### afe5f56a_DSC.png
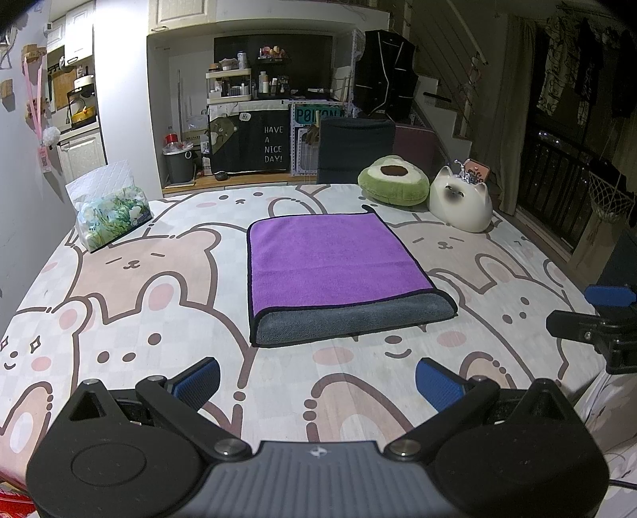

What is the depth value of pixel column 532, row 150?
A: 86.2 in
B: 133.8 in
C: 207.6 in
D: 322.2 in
A
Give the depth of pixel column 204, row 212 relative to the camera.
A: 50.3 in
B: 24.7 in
B
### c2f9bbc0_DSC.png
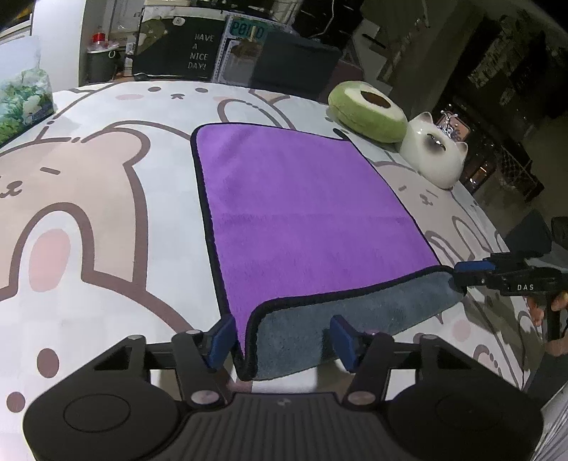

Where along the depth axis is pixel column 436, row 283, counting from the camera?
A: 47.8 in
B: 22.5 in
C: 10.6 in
C
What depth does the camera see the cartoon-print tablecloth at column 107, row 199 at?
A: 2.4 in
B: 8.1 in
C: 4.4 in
B
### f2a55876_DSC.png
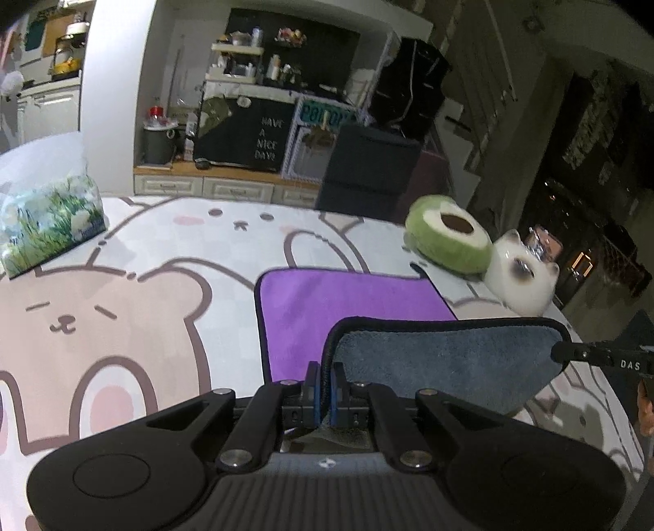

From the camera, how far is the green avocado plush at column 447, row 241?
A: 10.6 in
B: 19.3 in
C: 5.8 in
B
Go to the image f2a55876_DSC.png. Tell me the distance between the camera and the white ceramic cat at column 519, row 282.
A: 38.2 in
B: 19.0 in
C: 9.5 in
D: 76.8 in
B
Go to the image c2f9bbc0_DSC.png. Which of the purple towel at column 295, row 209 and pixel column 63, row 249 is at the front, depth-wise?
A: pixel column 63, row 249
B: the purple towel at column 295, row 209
A
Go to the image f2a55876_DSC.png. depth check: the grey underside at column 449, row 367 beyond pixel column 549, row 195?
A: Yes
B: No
B
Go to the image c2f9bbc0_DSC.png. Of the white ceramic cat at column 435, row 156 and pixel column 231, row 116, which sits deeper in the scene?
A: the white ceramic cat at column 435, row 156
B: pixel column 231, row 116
A
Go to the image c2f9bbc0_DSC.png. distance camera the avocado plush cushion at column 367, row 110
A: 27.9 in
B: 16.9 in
B
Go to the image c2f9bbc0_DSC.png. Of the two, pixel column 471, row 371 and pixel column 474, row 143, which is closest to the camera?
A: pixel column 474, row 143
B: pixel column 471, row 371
B
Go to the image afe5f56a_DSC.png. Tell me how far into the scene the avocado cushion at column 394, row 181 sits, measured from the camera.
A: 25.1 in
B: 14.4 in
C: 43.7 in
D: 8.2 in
A
